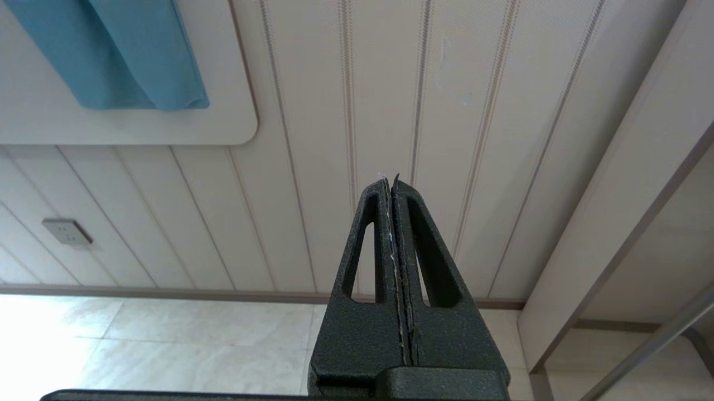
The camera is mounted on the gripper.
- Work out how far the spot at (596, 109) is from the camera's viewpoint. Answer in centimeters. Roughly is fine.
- 61 centimeters.
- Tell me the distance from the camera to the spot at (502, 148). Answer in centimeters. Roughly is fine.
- 68 centimeters.
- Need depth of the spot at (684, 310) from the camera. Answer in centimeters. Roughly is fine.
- 49 centimeters.
